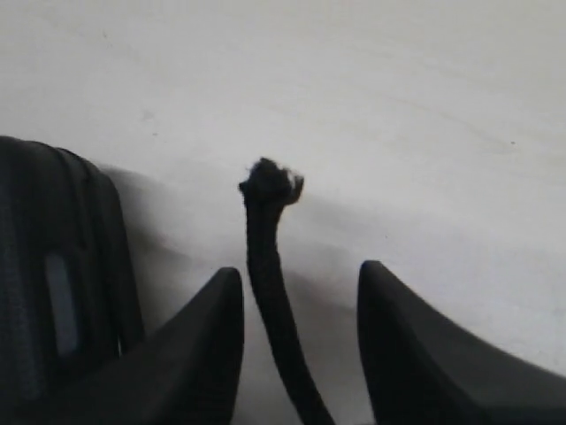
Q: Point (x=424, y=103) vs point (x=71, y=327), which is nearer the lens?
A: point (x=71, y=327)
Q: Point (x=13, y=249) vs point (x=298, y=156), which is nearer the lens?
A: point (x=13, y=249)
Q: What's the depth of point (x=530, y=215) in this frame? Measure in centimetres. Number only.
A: 15.7
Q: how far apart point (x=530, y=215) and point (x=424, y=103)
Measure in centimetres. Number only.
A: 5.5
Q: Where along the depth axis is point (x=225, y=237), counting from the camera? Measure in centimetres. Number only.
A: 16.0
